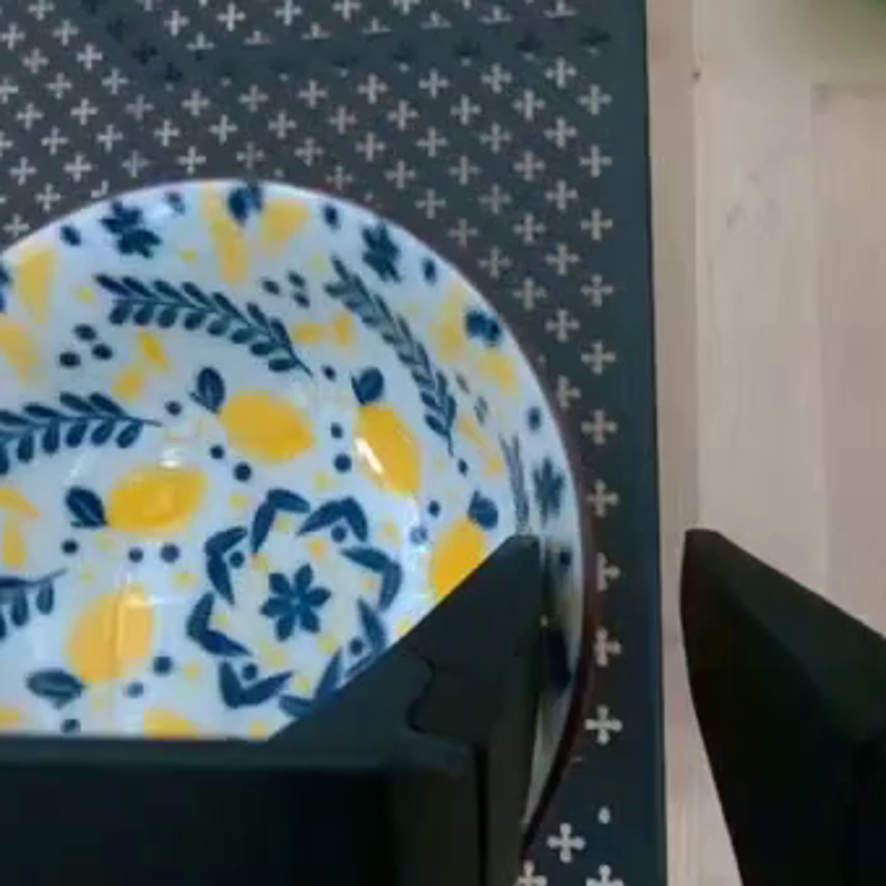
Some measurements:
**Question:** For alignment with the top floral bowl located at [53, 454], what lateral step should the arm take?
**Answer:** Best guess: 0.097 meters left.

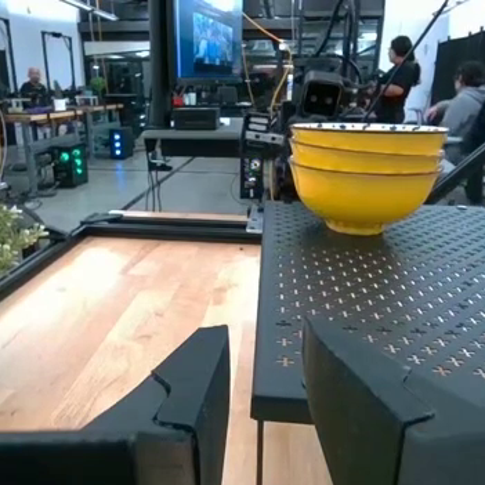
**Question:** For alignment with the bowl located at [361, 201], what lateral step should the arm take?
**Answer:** Best guess: 0.093 meters right.

